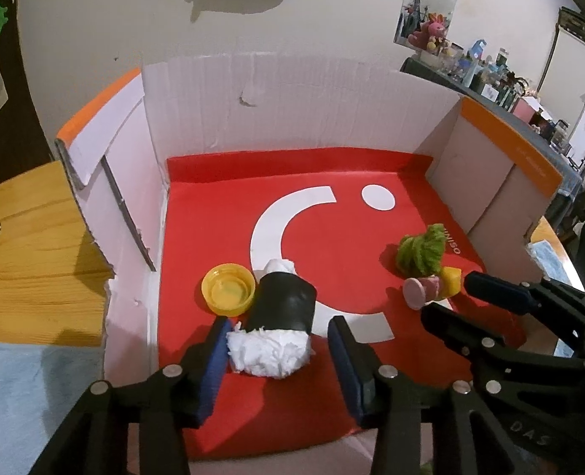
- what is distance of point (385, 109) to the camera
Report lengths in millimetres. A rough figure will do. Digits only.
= 193
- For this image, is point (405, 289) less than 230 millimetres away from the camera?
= Yes
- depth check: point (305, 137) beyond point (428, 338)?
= Yes
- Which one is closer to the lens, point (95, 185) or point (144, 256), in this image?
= point (95, 185)
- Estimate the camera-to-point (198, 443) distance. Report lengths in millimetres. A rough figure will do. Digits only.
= 88
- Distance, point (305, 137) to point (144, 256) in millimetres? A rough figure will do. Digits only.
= 151
